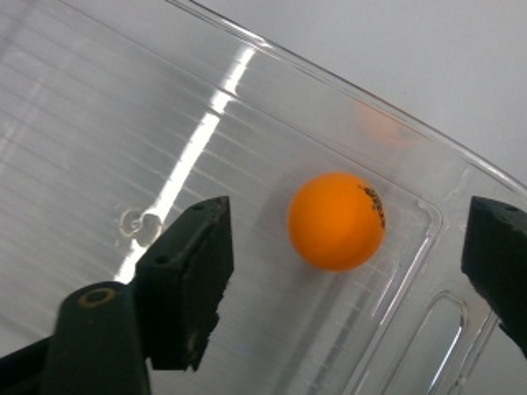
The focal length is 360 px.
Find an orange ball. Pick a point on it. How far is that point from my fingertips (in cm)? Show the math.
Where the fingertips would meet: pixel (348, 221), depth ≈ 11.4 cm
Orange ball: pixel (336, 224), depth ≈ 13.5 cm
Forward = object depth - fingertip depth = 13.5 - 11.4 = 2.1 cm
Right of the fingertips ≈ -0.3 cm
Down from the fingertips ≈ 0.3 cm
Distance = sqrt(forward^2 + right^2 + down^2) = sqrt(2.1^2 + (-0.3)^2 + 0.3^2) = 2.1 cm
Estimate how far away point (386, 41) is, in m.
0.18
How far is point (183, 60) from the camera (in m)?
0.18
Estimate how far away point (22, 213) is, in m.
0.18
